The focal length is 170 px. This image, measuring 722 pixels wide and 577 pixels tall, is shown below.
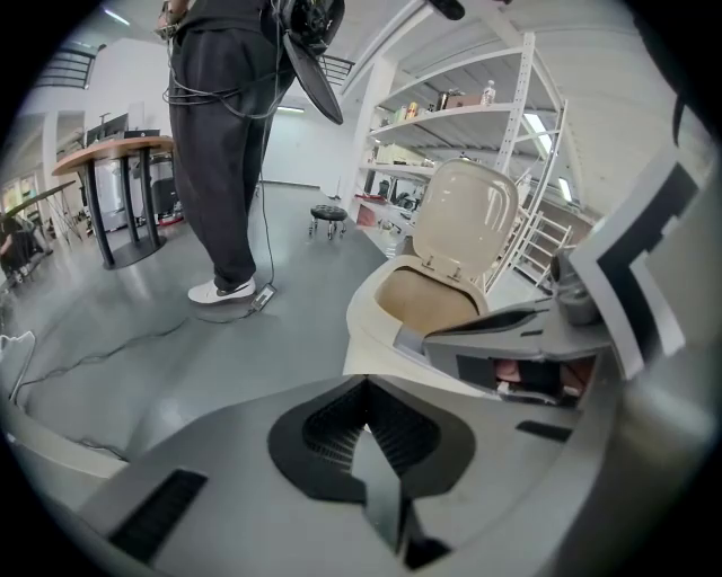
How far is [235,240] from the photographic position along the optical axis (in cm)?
47.9

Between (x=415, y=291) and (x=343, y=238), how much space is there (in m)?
1.28

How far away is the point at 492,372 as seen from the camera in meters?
0.08

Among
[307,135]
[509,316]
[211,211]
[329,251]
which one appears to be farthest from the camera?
[307,135]

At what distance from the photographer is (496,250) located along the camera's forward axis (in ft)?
1.00

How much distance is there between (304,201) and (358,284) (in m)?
2.47

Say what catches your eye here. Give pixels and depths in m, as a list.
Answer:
- black stool (331, 214): 1.317 m
- bin (429, 299): 0.370 m

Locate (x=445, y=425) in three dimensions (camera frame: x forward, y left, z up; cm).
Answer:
(5.5, -3.3, -5.6)

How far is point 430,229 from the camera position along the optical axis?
1.117 ft

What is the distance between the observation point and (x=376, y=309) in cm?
19.6

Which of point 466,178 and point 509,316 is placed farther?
point 466,178

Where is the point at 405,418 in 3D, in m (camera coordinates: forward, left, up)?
(0.069, -0.020, -0.062)

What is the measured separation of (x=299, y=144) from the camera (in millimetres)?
3641

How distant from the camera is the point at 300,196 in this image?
3.01 metres

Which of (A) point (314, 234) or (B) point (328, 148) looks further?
(B) point (328, 148)

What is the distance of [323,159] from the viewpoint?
4.09 meters

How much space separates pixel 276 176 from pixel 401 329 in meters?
5.57

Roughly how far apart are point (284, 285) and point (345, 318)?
0.36 m
